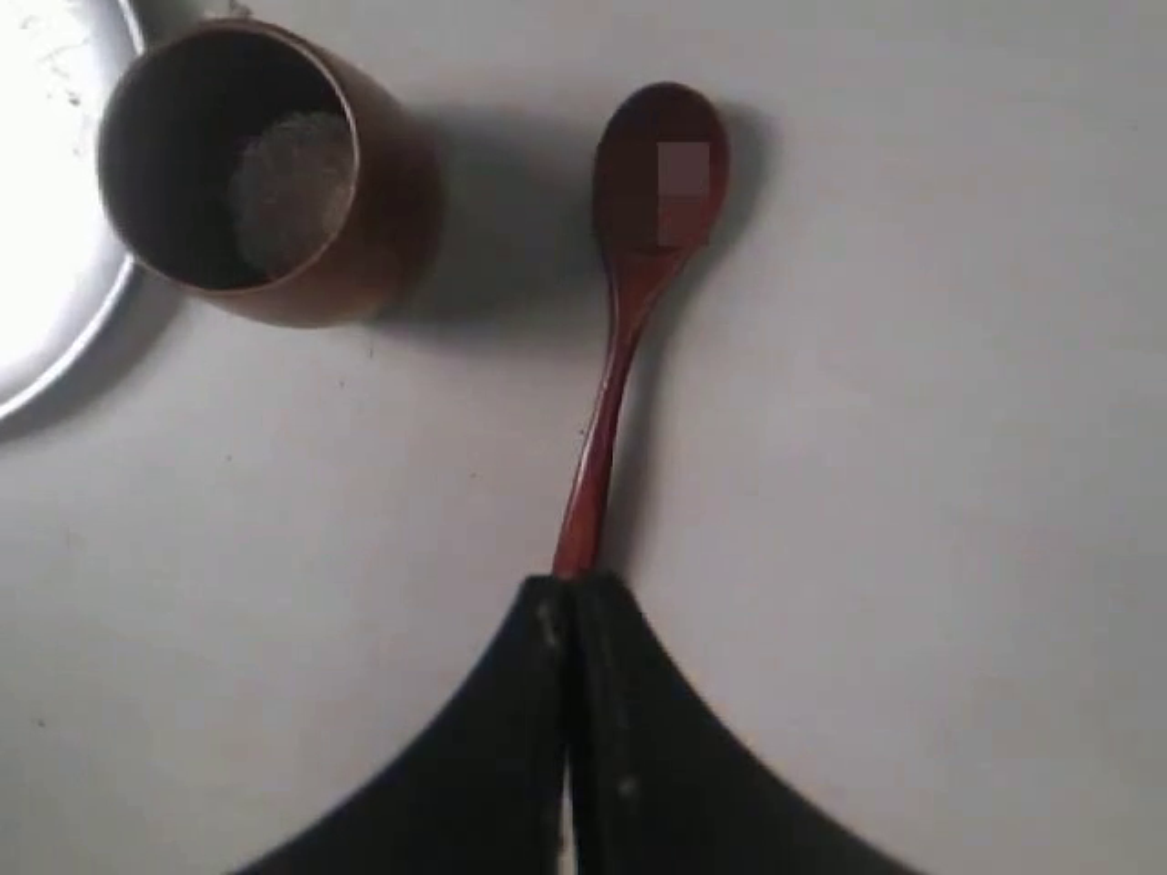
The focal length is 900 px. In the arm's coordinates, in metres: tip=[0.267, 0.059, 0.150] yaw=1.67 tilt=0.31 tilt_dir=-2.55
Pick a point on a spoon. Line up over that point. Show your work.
Spoon: pixel (662, 155)
Where the gripper would land: (648, 460)
Gap right in the image ≈ 0.001 m
Gap up in the image ≈ 0.093 m
Image right, in the arm's axes = (cos(yaw), sin(yaw)) = (cos(1.67), sin(1.67)) = (-0.099, 0.995)
Image up, in the arm's axes = (-sin(yaw), cos(yaw)) = (-0.995, -0.099)
Move = gap right × image right + gap up × image up = 0.001 × (-0.099, 0.995) + 0.093 × (-0.995, -0.099) = (-0.093, -0.008) m
Target = tip + move = (0.267, 0.059) + (-0.093, -0.008) = (0.174, 0.051) m
Distance to move = √((-0.093)² + (-0.008)²) = 0.093 m
Lined up before the move (within 0.02 m)? 0.093 ≥ 0.02, so no
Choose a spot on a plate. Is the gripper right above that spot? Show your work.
Plate: pixel (66, 50)
Where the gripper would land: (648, 460)
Gap right in the image ≈ -0.196 m
Gap up in the image ≈ 0.127 m
Image right, in the arm's axes = (cos(yaw), sin(yaw)) = (cos(1.67), sin(1.67)) = (-0.099, 0.995)
Image up, in the arm's axes = (-sin(yaw), cos(yaw)) = (-0.995, -0.099)
Move = gap right × image right + gap up × image up = -0.196 × (-0.099, 0.995) + 0.127 × (-0.995, -0.099) = (-0.107, -0.208) m
Target = tip + move = (0.267, 0.059) + (-0.107, -0.208) = (0.160, -0.149) m
Distance to move = √((-0.107)² + (-0.208)²) = 0.234 m
Lined up (within 0.02 m)? 0.234 ≥ 0.02, so no
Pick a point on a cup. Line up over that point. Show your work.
Cup: pixel (205, 95)
Where the gripper would land: (648, 460)
Gap right in the image ≈ -0.116 m
Gap up in the image ≈ 0.099 m
Image right, in the arm's axes = (cos(yaw), sin(yaw)) = (cos(1.67), sin(1.67)) = (-0.099, 0.995)
Image up, in the arm's axes = (-sin(yaw), cos(yaw)) = (-0.995, -0.099)
Move = gap right × image right + gap up × image up = -0.116 × (-0.099, 0.995) + 0.099 × (-0.995, -0.099) = (-0.087, -0.125) m
Target = tip + move = (0.267, 0.059) + (-0.087, -0.125) = (0.180, -0.066) m
Distance to move = √((-0.087)² + (-0.125)²) = 0.152 m
Lined up before the move (within 0.02 m)? 0.152 ≥ 0.02, so no
